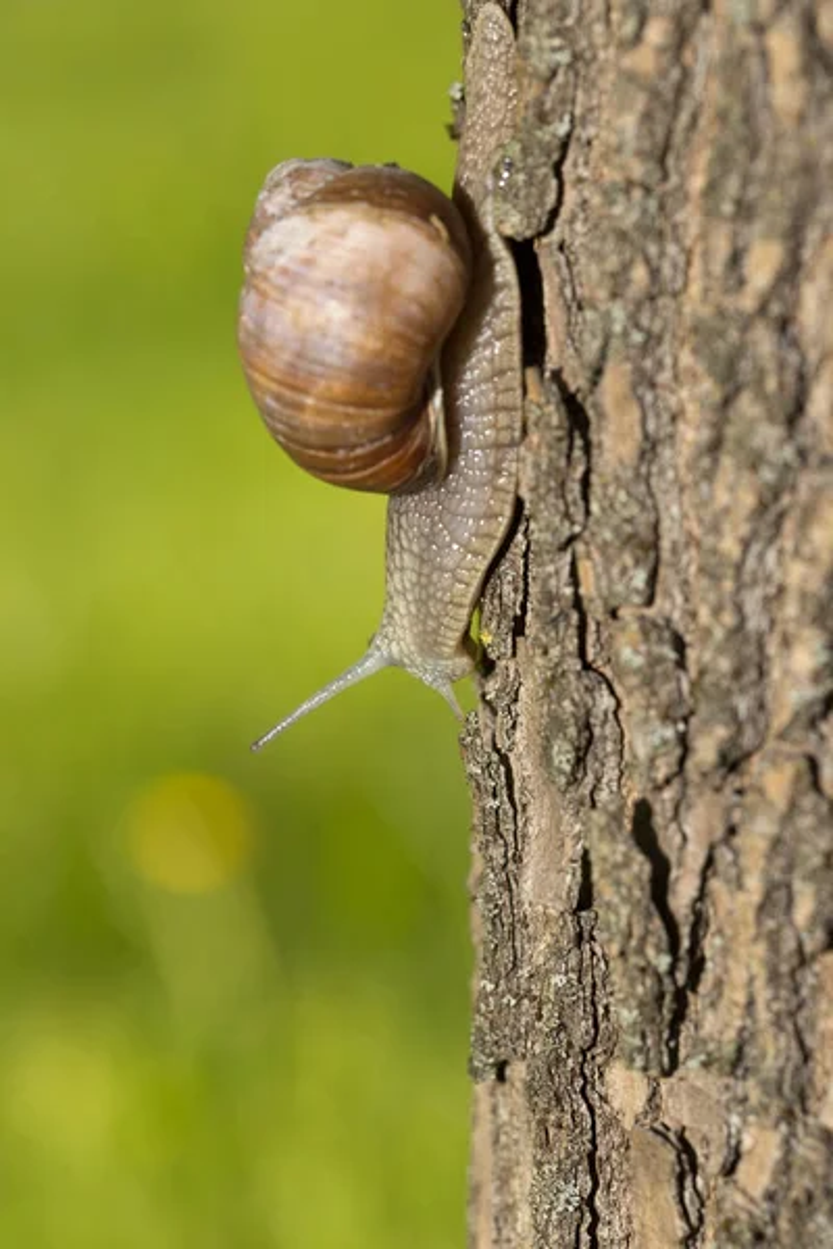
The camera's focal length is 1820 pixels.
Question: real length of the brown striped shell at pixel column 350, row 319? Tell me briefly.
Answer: 0.039 metres, roughly.

